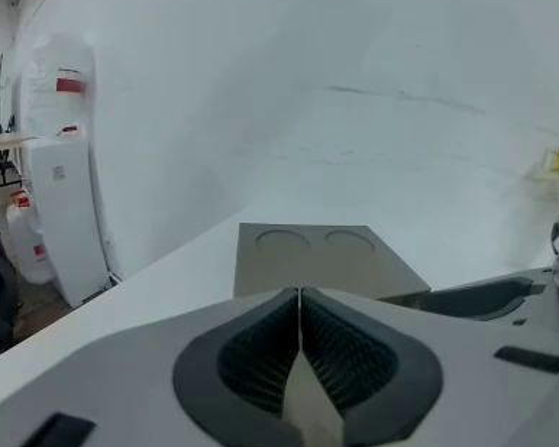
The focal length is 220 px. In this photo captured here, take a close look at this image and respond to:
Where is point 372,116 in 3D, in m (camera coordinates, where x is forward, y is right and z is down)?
(0.376, 0.186, -0.211)

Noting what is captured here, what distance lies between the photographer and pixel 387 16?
281 millimetres

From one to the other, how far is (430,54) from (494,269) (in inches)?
19.84

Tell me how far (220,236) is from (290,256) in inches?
6.78

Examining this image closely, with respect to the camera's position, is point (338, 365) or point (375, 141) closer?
point (338, 365)

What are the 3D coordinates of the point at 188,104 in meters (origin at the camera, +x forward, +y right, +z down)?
(0.536, -0.261, -0.323)

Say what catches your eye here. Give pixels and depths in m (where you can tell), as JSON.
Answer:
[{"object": "thin brown strip", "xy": [322, 427]}, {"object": "lid", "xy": [307, 256], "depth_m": 0.294}]

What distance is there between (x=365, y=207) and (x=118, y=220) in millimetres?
1040

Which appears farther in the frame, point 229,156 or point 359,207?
point 229,156

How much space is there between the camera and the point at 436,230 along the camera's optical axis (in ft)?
1.339

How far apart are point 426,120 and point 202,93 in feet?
1.802

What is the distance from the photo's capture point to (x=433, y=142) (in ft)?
1.139

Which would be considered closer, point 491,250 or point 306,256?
point 306,256

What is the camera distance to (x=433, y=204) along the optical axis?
0.391 m

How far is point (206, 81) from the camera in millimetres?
490

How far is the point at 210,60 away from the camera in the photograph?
462mm

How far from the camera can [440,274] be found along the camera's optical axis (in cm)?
43.3

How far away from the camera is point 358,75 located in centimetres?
35.4
